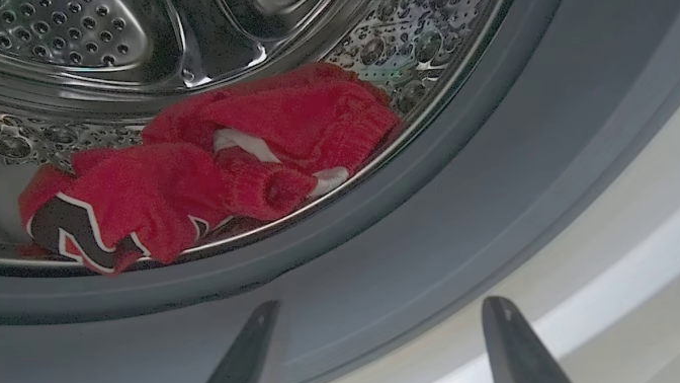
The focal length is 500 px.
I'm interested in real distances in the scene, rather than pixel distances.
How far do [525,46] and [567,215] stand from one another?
0.051 meters

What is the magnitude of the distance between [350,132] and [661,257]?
0.482 ft

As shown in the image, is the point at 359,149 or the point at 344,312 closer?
the point at 344,312

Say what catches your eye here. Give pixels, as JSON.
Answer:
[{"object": "steel drum", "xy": [34, 21]}]

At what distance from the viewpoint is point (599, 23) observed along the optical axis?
12.0 cm

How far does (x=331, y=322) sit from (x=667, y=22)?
0.441 feet

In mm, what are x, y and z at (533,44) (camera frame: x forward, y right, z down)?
(141, 55, -42)

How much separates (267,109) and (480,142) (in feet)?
0.411

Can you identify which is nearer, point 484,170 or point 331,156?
point 484,170

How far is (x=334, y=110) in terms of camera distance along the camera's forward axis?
0.260 meters

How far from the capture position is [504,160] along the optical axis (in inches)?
6.15

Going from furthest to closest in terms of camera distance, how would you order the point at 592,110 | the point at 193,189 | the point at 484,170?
the point at 193,189 → the point at 484,170 → the point at 592,110

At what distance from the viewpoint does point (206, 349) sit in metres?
0.187

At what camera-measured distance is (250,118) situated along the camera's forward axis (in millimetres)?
254

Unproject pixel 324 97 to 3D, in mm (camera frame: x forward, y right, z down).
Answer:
(263, -8, -48)

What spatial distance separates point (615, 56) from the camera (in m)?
0.119

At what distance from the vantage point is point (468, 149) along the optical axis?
6.71 inches

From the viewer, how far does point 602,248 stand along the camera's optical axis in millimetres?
178
